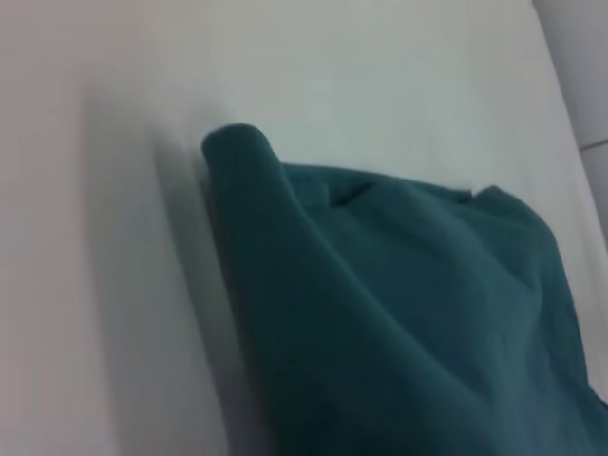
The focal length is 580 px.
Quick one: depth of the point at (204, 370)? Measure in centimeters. 18.7
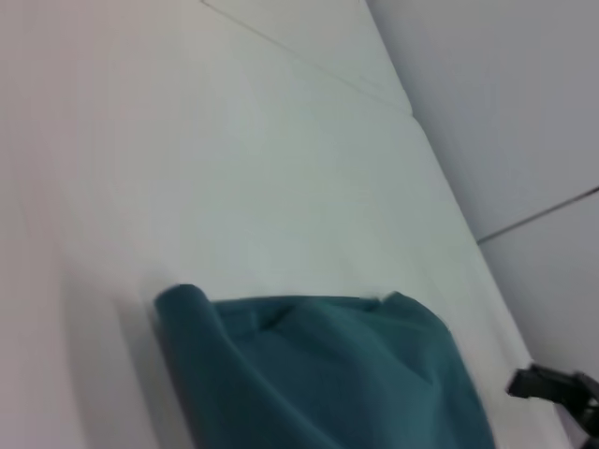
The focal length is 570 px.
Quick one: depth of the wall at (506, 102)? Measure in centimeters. 80.5
